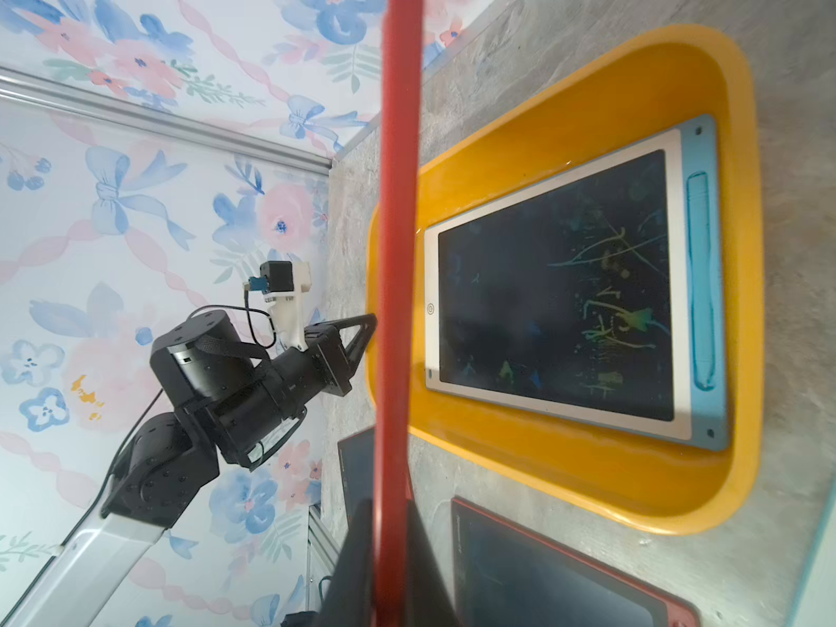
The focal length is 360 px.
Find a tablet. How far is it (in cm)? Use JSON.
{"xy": [573, 280], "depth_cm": 29.3}
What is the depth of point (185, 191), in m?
0.74
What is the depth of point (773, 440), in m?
0.20
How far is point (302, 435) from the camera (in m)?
0.84
